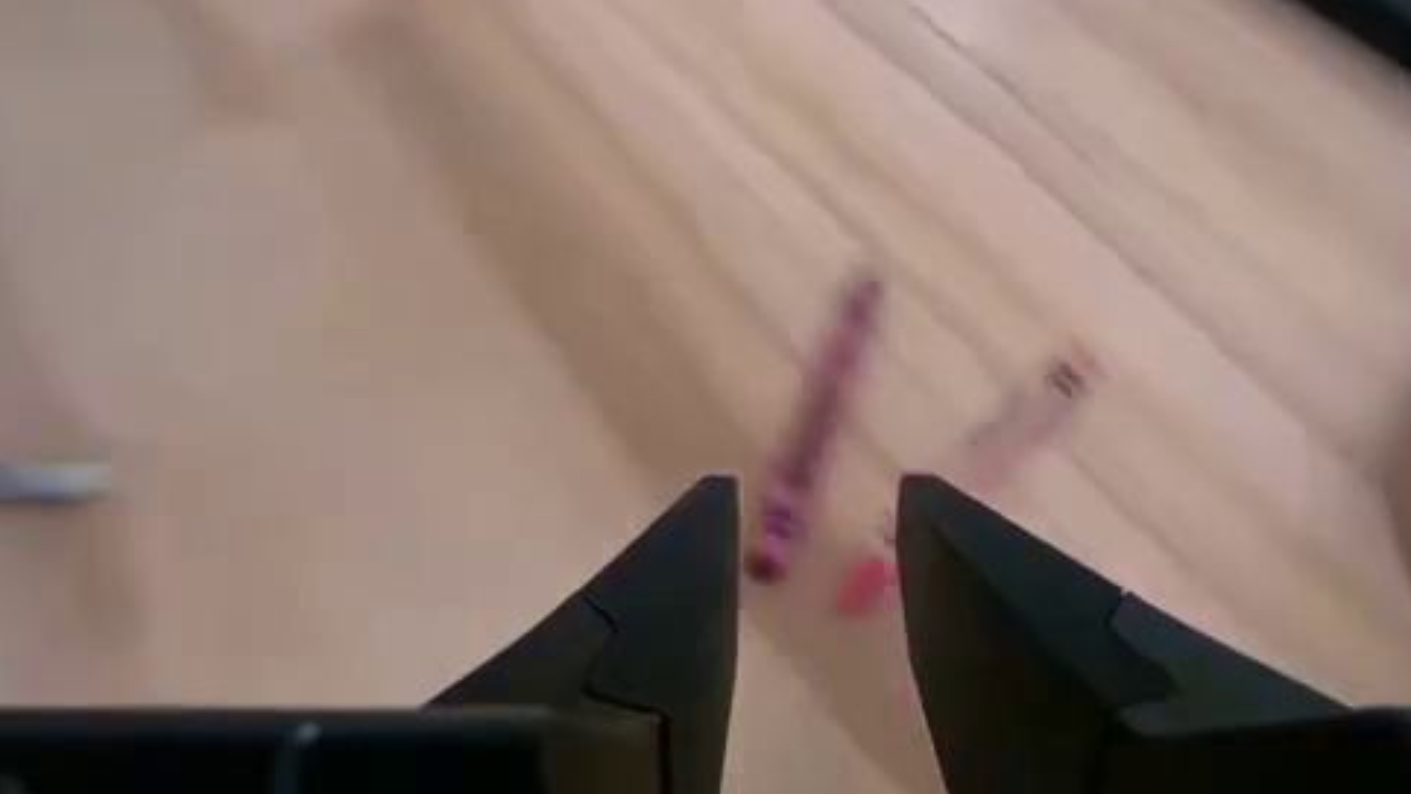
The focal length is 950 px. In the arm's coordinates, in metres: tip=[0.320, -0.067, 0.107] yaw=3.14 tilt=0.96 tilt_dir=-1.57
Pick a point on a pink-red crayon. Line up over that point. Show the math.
Pink-red crayon: pixel (806, 455)
Spot straight below the gripper: (791, 726)
Gap right in the picture ≈ 0.005 m
Gap up in the picture ≈ 0.063 m
Picture right, in the arm's axes = (cos(yaw), sin(yaw)) = (cos(3.14), sin(3.14)) = (-1.000, 0.002)
Picture up, in the arm's axes = (-sin(yaw), cos(yaw)) = (-0.002, -1.000)
Move = gap right · picture right + gap up · picture up = 0.005 · (-1.000, 0.002) + 0.063 · (-0.002, -1.000) = (-0.005, -0.063) m
Goal = tip + move = (0.320, -0.067) + (-0.005, -0.063) = (0.315, -0.130) m
Length of the move = √((-0.005)² + (-0.063)²) = 0.063 m
Lined up before the move (within 0.02 m)? 0.063 ≥ 0.02, so no
